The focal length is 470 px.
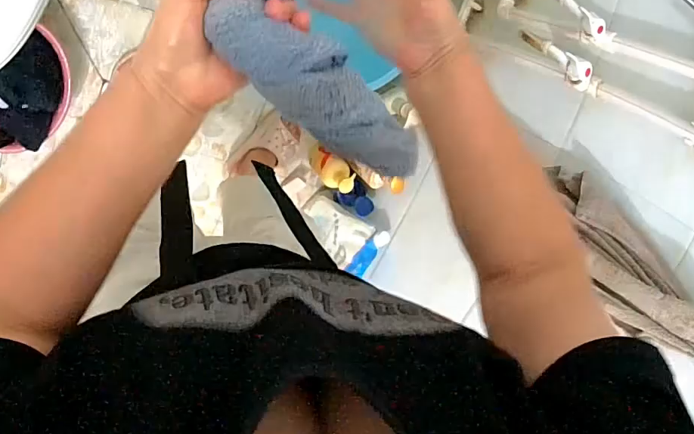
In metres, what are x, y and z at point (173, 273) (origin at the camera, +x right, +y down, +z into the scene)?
(-0.143, 0.051, 0.369)

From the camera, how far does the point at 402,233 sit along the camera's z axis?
102.4cm

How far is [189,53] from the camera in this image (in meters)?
0.24

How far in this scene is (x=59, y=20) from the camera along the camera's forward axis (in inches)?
30.80

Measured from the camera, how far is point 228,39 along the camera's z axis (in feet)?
0.75

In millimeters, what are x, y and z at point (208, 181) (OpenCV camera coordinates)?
(-341, -83, 1114)

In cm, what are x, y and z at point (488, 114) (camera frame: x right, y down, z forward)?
(10.5, -7.1, 32.4)

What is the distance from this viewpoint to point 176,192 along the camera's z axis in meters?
0.46

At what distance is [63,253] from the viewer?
0.21m

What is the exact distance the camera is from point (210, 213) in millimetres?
1145

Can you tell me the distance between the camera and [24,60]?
27.40 inches

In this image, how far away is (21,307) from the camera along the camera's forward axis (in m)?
0.19
